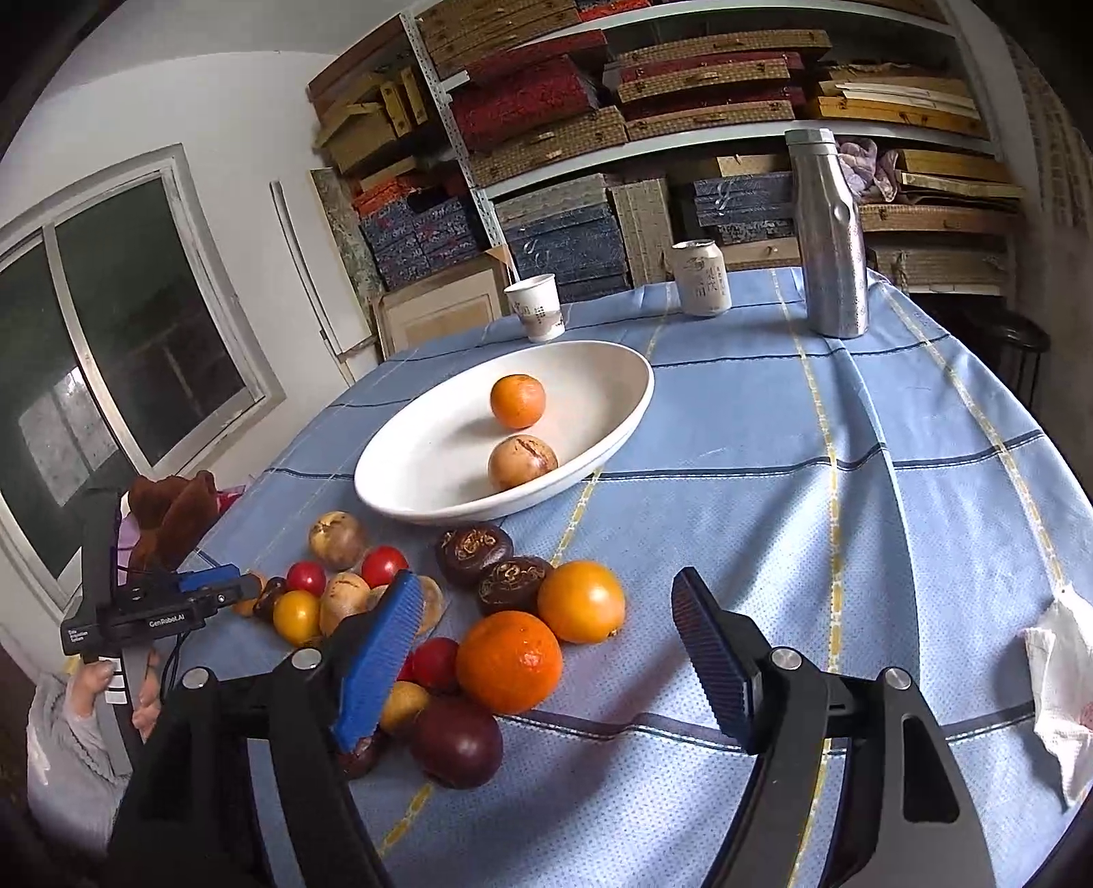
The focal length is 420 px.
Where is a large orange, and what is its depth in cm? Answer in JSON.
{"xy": [509, 661], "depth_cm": 14.8}
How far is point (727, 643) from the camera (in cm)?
8.0
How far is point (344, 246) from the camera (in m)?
1.447
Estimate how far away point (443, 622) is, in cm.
21.8
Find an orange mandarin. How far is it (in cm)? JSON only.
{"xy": [516, 400], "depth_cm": 33.9}
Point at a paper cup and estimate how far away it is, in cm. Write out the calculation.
Pixel: (537, 306)
Edges: (517, 316), (560, 302)
Span in pixels = √((560 - 517)² + (316 - 302)²) = 45 px
Physical span ≈ 6.2 cm
Distance from the camera = focal length · physical span / span in pixels = 420 · 6.2 / 45 = 57.9 cm
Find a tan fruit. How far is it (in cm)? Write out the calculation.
Pixel: (522, 463)
Edges: (488, 473), (549, 446)
Span in pixels = √((549 - 488)² + (473 - 446)²) = 67 px
Physical span ≈ 4.2 cm
Distance from the camera = focal length · physical span / span in pixels = 420 · 4.2 / 67 = 26.3 cm
